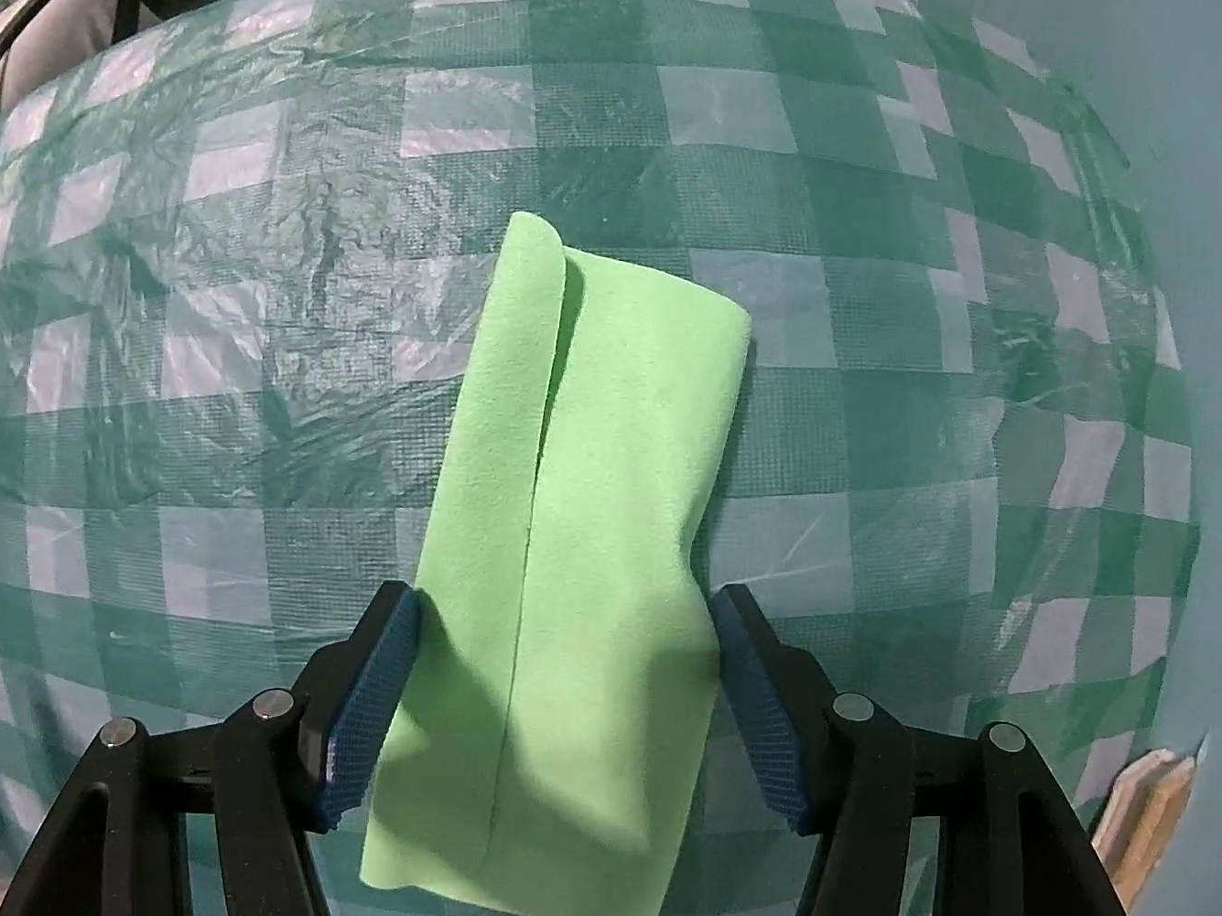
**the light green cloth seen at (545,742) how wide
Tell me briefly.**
Around 6.2 cm, I'd say.

